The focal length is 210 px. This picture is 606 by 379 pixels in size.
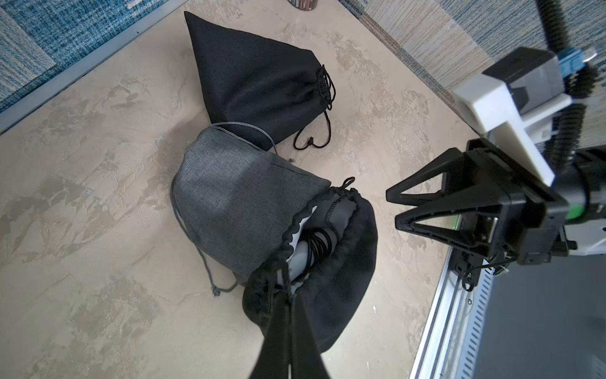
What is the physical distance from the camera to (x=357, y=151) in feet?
1.445

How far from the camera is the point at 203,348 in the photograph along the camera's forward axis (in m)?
0.291

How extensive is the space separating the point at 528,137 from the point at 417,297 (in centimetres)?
35.4

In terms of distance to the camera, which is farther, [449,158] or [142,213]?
[142,213]

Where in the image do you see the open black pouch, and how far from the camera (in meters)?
[344, 255], 0.191 meters

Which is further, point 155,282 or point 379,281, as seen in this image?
point 379,281

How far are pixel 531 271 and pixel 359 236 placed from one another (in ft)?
1.993

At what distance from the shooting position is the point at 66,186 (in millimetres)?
287

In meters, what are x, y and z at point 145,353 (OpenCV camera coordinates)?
(-0.188, 0.204, 0.273)

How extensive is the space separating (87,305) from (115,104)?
0.268 meters

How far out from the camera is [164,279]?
0.296 metres

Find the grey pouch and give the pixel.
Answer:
(229, 203)

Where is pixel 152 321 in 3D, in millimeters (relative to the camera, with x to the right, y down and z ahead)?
(-186, 171, 282)

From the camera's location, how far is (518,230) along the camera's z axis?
166 mm

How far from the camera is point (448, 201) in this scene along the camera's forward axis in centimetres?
18.2

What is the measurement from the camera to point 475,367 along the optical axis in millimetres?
404

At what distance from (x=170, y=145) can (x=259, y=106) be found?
0.154 m

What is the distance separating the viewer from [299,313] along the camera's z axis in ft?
0.238

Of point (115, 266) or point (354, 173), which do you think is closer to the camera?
point (115, 266)
